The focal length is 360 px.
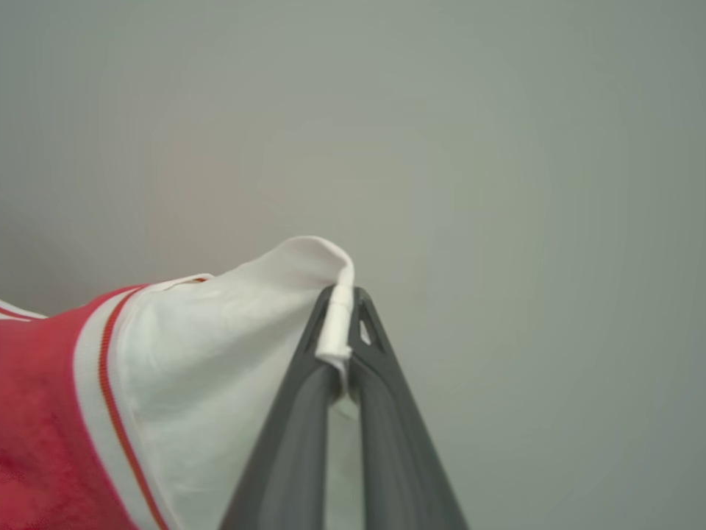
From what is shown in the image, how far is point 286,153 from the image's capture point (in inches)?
9.89

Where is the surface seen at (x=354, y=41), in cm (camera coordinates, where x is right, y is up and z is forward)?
(0.1, 14.4, 23.0)

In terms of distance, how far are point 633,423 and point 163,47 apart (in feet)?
1.487

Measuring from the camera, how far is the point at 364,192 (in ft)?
0.841

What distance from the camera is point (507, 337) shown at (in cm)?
27.9

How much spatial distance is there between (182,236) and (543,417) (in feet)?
1.052

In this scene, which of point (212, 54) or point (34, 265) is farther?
point (34, 265)

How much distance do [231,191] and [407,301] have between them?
0.503ft

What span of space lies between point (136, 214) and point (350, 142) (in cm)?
17.0

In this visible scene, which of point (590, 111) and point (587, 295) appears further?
point (587, 295)

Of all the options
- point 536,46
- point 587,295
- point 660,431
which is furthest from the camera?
point 660,431

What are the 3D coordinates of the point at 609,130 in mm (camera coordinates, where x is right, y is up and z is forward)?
(158, 83, 227)

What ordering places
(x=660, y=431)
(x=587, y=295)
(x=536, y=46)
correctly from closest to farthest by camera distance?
(x=536, y=46) → (x=587, y=295) → (x=660, y=431)

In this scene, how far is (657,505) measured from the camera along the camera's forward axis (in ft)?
1.066

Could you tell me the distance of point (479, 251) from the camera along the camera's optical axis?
26.1 centimetres

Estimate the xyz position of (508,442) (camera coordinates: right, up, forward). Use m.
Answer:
(0.131, -0.150, 0.310)

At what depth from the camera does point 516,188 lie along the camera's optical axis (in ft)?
0.805

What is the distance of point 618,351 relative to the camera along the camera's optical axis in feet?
0.894

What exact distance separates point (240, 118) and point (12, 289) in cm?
26.1

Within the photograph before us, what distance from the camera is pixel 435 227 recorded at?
0.852ft

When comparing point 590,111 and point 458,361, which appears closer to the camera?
point 590,111

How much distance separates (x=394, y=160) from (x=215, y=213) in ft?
0.440

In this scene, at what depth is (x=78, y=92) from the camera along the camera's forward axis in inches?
9.45
